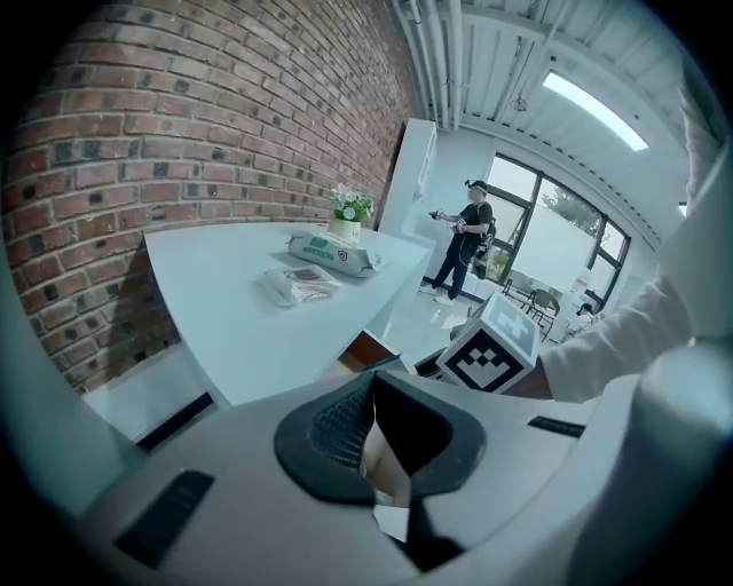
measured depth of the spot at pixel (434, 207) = 2564 mm
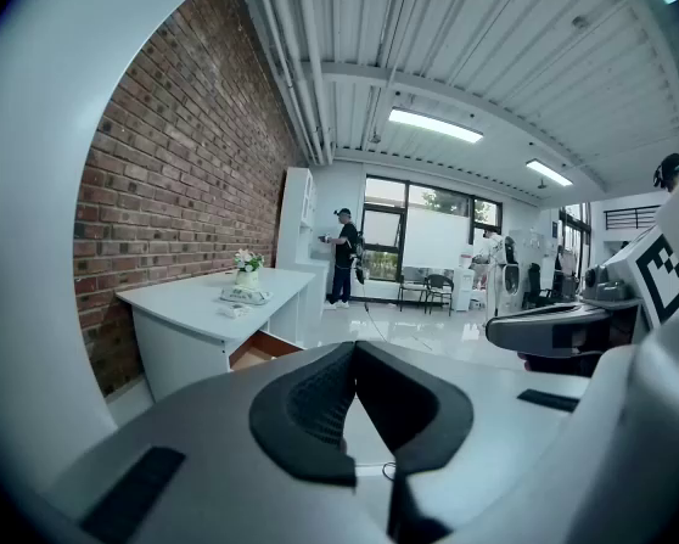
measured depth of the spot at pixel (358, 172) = 3320 mm
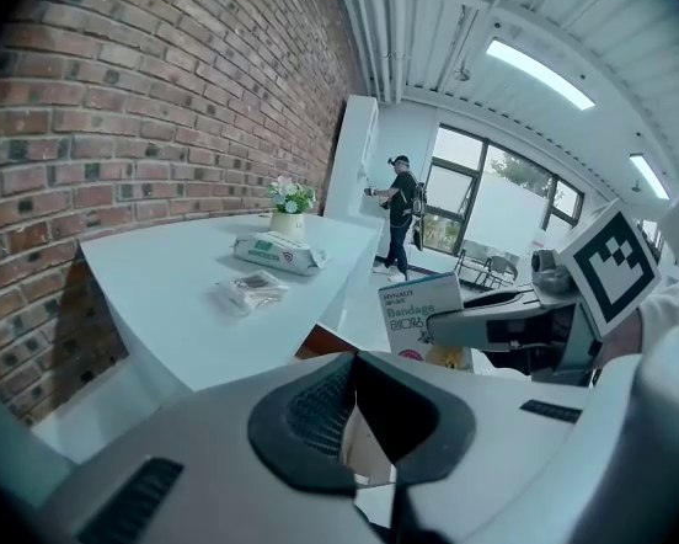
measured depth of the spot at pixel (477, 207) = 2663 mm
